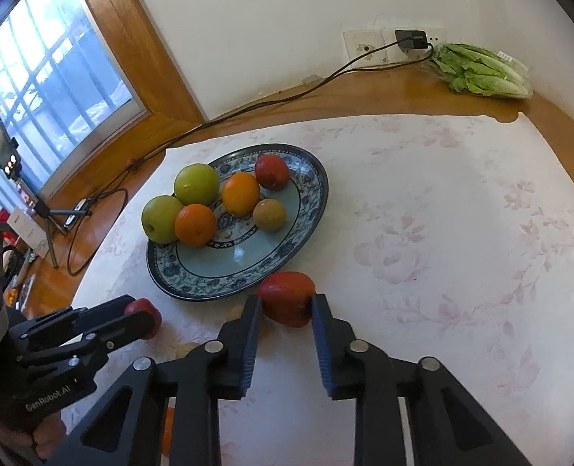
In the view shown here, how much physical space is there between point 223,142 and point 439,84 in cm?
37.9

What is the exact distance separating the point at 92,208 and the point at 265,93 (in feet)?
1.561

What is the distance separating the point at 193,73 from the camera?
369 mm

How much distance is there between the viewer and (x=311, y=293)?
122 millimetres

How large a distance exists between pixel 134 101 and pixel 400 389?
0.685 meters

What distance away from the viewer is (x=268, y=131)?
31.4 centimetres

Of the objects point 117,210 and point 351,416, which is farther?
point 117,210

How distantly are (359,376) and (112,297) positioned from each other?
0.255m

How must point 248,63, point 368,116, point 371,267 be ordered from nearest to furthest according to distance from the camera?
point 371,267 → point 368,116 → point 248,63

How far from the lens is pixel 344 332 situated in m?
0.088

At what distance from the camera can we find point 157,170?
0.364 metres

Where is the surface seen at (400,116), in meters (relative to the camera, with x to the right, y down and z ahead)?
(0.137, -0.142, 0.243)

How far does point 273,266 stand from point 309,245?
34 mm

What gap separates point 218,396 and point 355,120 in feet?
0.977

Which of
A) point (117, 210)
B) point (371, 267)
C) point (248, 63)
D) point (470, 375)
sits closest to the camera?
point (470, 375)

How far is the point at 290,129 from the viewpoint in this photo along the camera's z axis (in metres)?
0.295

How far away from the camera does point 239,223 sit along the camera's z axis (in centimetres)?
20.0

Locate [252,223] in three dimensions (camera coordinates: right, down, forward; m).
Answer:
(-0.028, -0.008, 0.196)

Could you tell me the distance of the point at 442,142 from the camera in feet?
0.634

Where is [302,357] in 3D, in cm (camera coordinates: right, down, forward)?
(0.9, 7.1, 12.3)

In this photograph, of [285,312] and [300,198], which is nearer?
[285,312]

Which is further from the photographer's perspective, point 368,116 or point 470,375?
point 368,116

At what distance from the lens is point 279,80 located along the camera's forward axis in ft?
1.368
